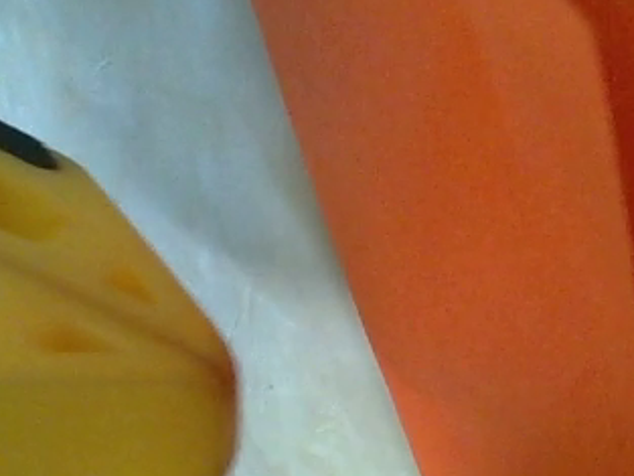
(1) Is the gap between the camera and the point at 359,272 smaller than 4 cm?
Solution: no
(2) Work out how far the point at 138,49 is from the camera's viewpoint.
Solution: 14.5 cm
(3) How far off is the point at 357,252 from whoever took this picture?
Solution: 9.7 cm
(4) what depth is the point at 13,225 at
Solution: 9.0 cm
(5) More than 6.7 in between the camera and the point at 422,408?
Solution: no
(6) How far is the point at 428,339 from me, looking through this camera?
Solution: 8.7 cm
